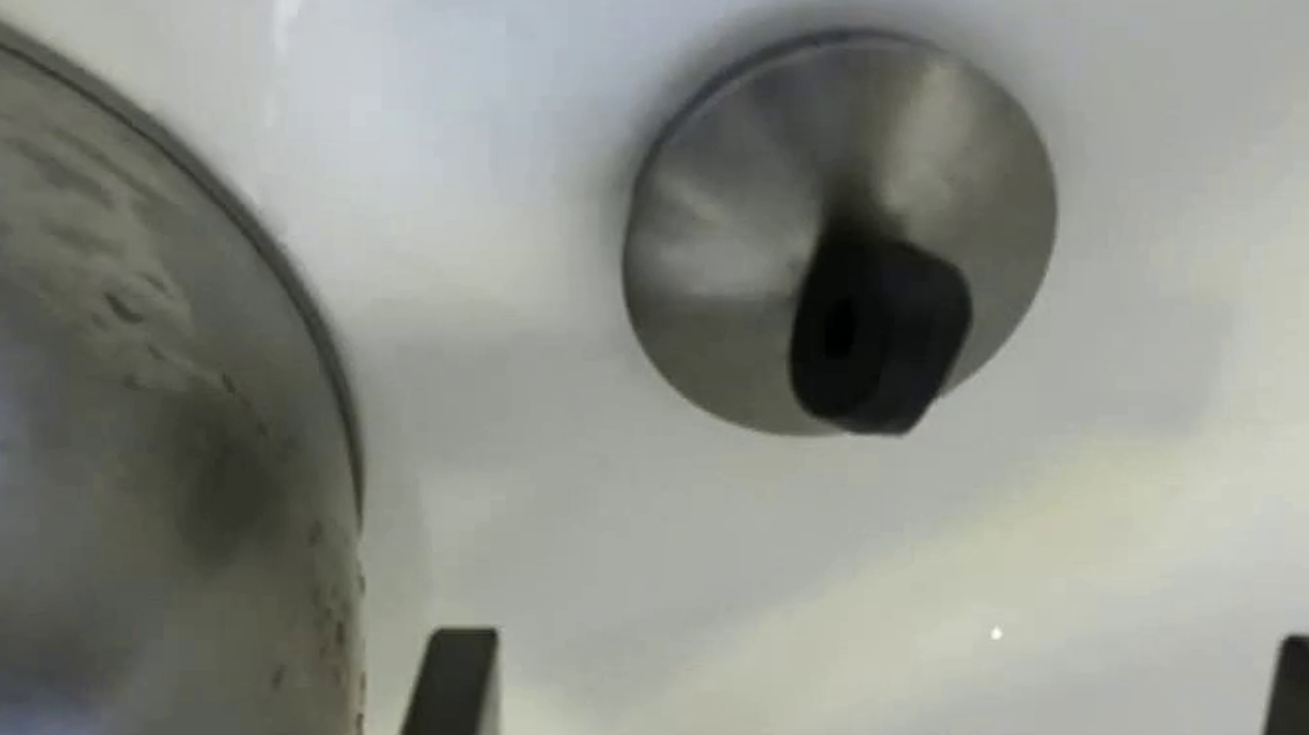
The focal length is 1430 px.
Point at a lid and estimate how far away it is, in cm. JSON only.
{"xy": [742, 228], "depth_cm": 24.0}
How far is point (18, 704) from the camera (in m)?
0.17
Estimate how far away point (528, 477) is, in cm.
28.0
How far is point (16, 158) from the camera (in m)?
0.20
